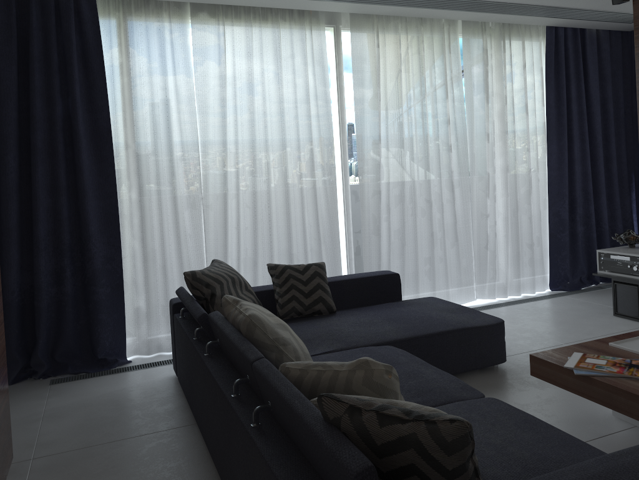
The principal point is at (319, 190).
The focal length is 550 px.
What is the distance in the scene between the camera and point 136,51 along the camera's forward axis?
3994 millimetres

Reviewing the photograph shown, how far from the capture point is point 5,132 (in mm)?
3556

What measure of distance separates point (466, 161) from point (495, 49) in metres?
1.11

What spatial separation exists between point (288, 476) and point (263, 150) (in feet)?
10.2

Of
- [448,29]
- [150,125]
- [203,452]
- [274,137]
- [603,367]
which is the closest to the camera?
[603,367]

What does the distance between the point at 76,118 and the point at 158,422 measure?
6.78 feet

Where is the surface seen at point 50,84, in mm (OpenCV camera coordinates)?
(-1801, -714, 3695)

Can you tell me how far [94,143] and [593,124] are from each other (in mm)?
4630

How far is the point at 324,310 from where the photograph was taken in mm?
3578

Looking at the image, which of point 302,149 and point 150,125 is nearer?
point 150,125

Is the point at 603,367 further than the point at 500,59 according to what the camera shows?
No

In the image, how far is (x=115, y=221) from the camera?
12.7ft

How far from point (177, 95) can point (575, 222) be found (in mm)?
3971

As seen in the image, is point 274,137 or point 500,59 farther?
point 500,59

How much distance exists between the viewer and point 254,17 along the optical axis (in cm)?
433

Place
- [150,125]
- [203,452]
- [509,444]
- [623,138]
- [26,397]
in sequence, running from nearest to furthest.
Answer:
[509,444] → [203,452] → [26,397] → [150,125] → [623,138]

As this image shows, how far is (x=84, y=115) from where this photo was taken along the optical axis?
12.5ft

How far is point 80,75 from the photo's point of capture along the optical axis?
12.5 ft

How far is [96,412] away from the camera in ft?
10.0

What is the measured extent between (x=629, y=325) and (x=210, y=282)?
3.12m

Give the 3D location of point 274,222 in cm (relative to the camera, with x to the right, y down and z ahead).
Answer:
(-36, 26, 439)

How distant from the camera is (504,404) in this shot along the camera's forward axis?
2150mm

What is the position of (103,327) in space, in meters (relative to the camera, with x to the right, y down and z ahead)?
(-1.50, 0.94, 3.81)
